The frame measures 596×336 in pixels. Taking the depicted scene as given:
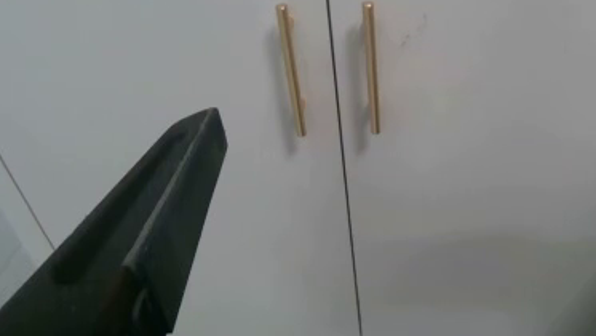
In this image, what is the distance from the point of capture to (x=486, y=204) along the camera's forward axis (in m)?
0.639

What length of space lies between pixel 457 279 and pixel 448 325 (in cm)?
11.4

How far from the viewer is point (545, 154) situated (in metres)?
0.582

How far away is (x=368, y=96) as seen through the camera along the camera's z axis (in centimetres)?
53.3

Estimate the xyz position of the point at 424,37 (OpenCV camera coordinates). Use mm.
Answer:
(126, -131, 501)

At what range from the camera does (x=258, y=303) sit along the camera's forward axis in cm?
78.3

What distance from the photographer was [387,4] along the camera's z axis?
483 mm

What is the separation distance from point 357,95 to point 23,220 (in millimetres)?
449

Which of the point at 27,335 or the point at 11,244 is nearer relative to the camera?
the point at 27,335

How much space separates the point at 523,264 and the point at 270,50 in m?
0.472

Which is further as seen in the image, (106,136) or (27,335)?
(106,136)

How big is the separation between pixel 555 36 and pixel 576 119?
115 mm

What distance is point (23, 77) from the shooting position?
1.857 ft

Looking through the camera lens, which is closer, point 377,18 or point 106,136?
point 377,18

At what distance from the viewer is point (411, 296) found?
2.496 feet

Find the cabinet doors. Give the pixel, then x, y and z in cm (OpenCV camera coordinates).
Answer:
[329, 141], at (3.8, -3.0, 59.1)

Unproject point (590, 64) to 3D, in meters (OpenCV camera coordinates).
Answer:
(0.312, -0.110, 0.505)

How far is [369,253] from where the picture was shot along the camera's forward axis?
0.707m
